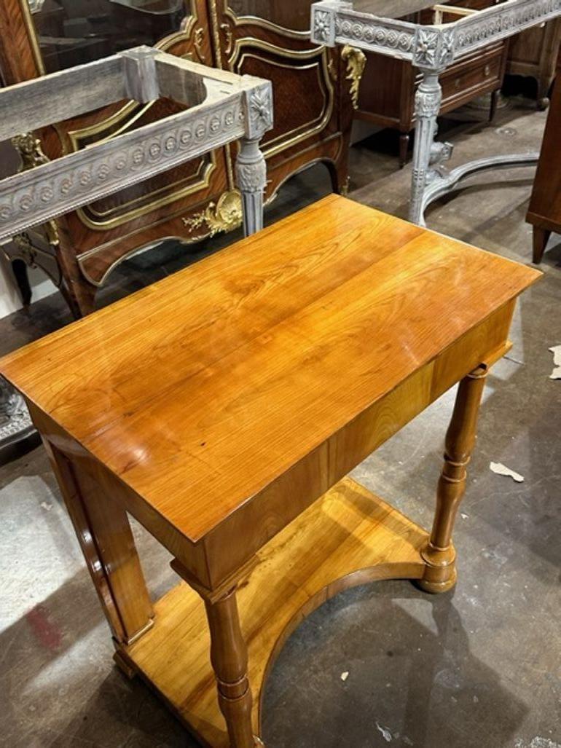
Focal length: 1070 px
- Okay, and how long is the turned wooden leg seen at (452, 485) in feet? Number only.
= 1.9
- distance from camera to the turned wooden leg seen at (452, 485) in feet? Number only.
= 8.9
- What's the distance to the gray painted table leg seen at (424, 138) from the camera position in feet? Number only.
= 12.4
- Calculate the distance from the gray painted table leg seen at (424, 138) to the turned wooden leg seen at (452, 485). (Unit: feet) Number only.
= 5.1
